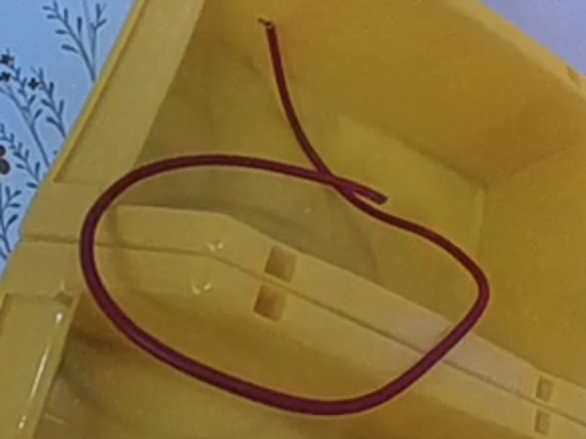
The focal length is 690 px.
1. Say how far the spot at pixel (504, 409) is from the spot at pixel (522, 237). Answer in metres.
Just about 0.102 m.
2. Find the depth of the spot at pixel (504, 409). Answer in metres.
Roughly 0.171 m from the viewpoint.
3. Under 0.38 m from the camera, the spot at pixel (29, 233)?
yes
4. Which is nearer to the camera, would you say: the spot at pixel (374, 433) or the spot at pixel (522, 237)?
Should be the spot at pixel (374, 433).
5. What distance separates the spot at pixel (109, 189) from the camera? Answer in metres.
Somewhere near 0.170 m.
